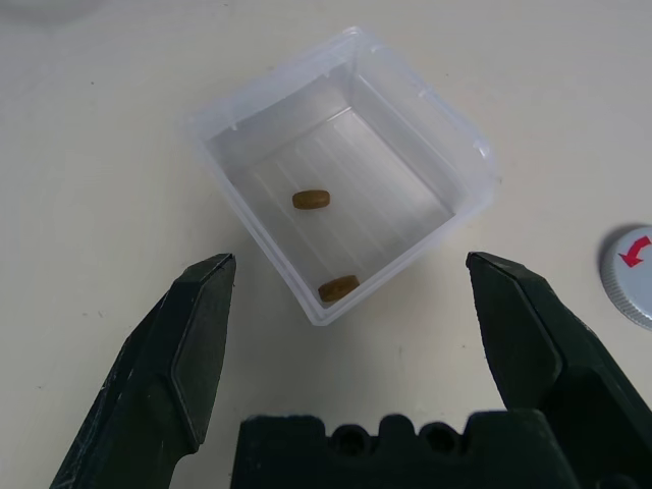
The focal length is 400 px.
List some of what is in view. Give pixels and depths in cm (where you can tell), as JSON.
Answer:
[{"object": "cap", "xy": [634, 278], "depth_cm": 15.3}, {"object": "box", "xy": [448, 113]}]

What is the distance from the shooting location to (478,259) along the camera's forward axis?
11.7 cm

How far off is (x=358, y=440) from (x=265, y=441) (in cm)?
1.5

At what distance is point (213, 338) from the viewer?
4.12 inches

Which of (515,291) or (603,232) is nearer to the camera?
(515,291)

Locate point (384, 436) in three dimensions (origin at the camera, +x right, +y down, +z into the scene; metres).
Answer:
(0.010, 0.029, 0.061)

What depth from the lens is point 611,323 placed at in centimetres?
15.7

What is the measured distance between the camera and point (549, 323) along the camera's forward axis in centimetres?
8.3

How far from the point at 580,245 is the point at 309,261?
0.391ft

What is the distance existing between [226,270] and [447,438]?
0.252 feet

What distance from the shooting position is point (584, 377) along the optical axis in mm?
75

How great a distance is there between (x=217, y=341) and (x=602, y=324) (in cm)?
14.8

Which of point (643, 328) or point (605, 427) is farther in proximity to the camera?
point (643, 328)

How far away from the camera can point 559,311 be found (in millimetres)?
86

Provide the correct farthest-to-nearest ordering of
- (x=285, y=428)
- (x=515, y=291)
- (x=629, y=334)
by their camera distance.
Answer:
1. (x=629, y=334)
2. (x=515, y=291)
3. (x=285, y=428)

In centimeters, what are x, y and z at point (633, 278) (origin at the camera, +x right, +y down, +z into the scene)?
(12.1, 1.3, 15.3)

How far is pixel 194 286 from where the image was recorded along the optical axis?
99 millimetres

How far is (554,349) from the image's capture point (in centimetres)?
7.8
